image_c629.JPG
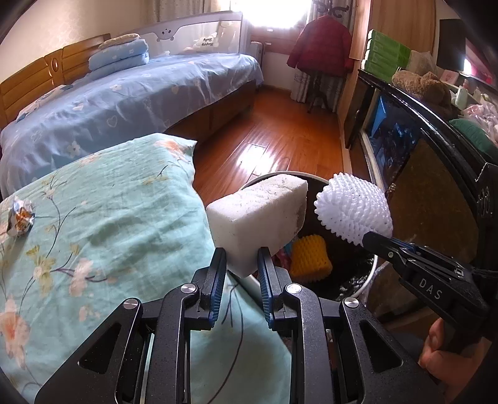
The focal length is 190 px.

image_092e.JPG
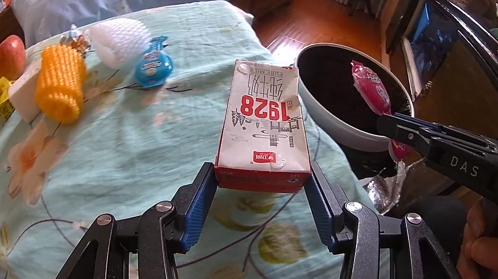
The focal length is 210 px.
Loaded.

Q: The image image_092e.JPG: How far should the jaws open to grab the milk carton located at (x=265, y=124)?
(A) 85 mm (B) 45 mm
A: B
